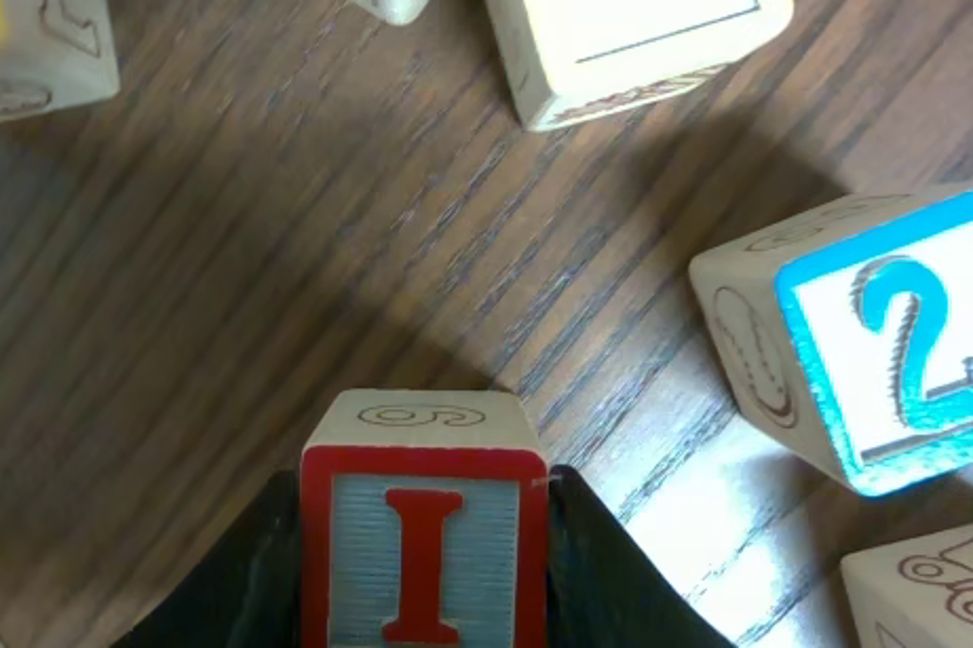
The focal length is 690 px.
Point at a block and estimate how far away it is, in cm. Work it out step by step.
Position in the image: (425, 469)
Edge pixels: (302, 519), (545, 519)
Span in pixels = 545 - 302 = 243 px
True span: about 2.9 cm
Depth = focal length * true span / span in pixels = 690 * 2.9 / 243 = 8.2 cm
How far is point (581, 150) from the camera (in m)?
0.110
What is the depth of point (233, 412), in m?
0.115
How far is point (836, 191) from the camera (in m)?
0.108
